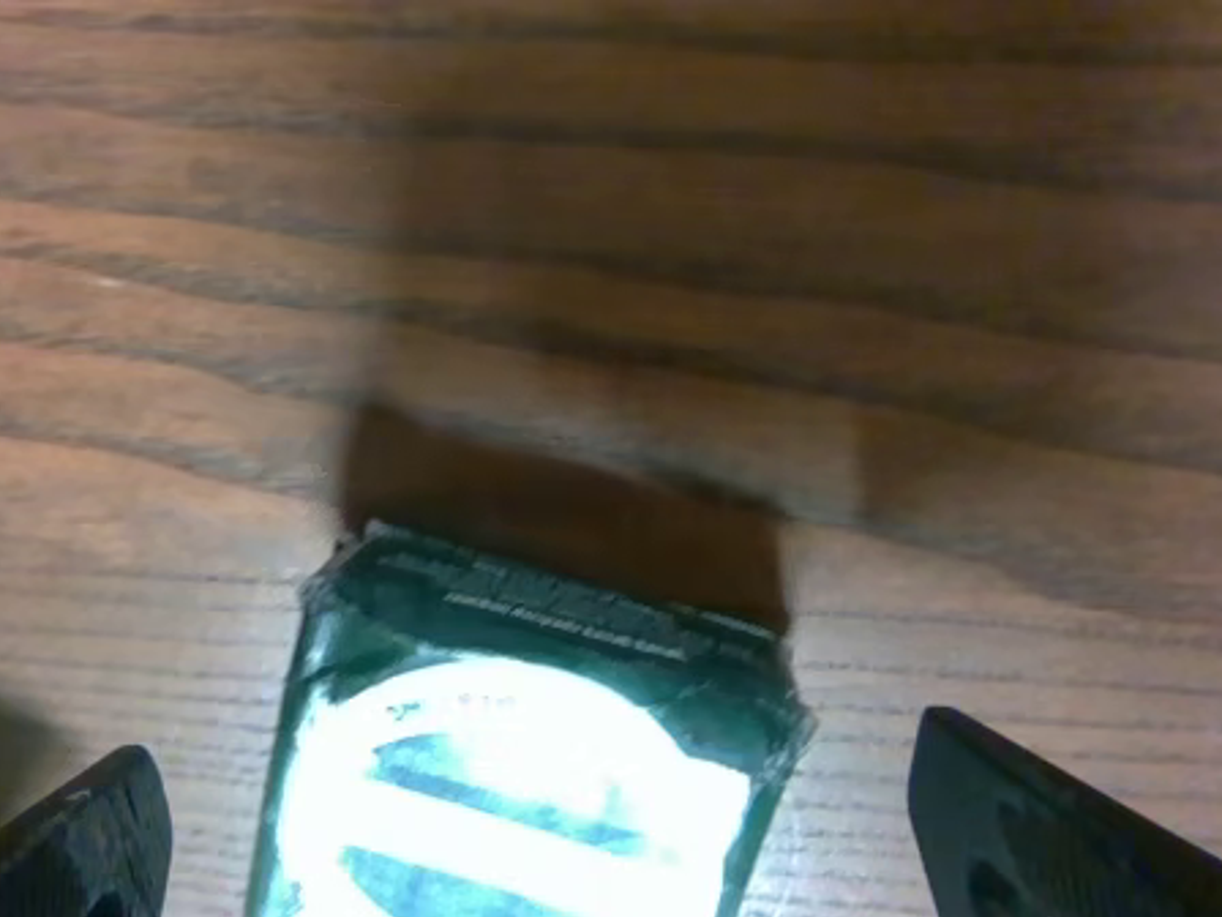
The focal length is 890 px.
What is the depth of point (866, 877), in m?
0.133
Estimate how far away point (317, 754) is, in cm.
10.8
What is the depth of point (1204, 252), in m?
0.109
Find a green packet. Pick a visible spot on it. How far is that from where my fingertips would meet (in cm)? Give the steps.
Where the fingertips would meet: at (513, 812), depth ≈ 9.5 cm
Green packet: at (544, 732), depth ≈ 10.4 cm
Ahead = object depth − fingertip depth = 10.4 − 9.5 = 0.9 cm
Right of the fingertips ≈ 0.4 cm
Down from the fingertips ≈ -0.6 cm
Total distance = √(ahead² + right² + down²) = √(0.9² + 0.4² + (-0.6)²) = 1.2 cm
